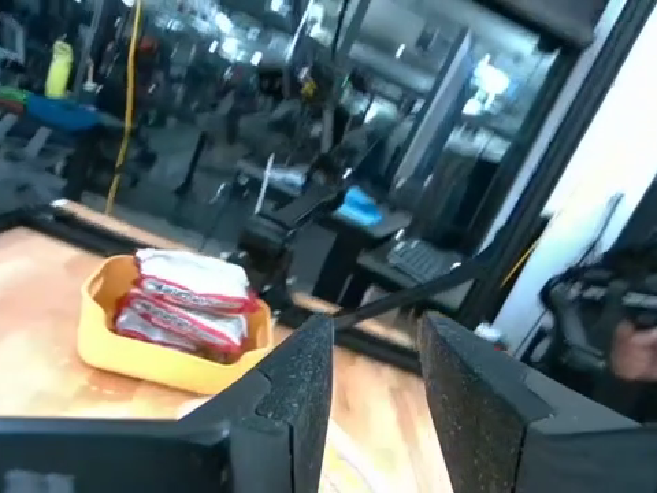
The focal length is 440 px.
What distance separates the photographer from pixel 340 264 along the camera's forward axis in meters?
1.204

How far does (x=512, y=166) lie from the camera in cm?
369.0

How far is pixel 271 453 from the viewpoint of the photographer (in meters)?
0.048

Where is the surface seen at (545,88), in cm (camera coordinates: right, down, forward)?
(176.0, -128.2, 356.4)

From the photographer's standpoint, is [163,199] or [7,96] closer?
[7,96]

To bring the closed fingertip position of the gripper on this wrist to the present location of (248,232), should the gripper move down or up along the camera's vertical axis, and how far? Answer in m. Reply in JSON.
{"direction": "up", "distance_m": 0.043}

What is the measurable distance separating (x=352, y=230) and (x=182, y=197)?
100.56 inches

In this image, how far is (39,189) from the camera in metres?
2.851

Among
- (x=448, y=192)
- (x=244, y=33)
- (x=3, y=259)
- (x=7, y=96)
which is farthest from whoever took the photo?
(x=448, y=192)

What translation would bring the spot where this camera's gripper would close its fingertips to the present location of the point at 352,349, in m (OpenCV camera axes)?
(0.030, 0.159, 0.656)

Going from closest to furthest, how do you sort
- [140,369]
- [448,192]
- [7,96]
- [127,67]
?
[140,369] < [7,96] < [127,67] < [448,192]

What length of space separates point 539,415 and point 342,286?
3.801 ft

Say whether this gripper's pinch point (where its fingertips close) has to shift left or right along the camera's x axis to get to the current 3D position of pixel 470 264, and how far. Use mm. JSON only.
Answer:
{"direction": "right", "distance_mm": 230}

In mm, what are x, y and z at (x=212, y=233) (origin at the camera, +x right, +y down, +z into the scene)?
(-905, -101, 3481)

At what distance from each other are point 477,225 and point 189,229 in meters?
2.407

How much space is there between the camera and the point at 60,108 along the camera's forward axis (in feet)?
5.950

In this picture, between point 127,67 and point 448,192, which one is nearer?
point 127,67

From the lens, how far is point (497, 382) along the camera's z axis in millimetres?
69

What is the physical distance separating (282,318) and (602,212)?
3.486 meters

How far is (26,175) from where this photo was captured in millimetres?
2849

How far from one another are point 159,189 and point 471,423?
141.99 inches

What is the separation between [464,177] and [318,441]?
3.885 meters

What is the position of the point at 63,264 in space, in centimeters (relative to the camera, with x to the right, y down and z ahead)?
(-37.8, 2.7, 63.1)

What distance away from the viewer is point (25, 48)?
210.3 centimetres

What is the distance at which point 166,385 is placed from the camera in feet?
1.567

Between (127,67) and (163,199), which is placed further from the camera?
(163,199)

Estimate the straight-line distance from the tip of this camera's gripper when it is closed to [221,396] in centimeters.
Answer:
5.2
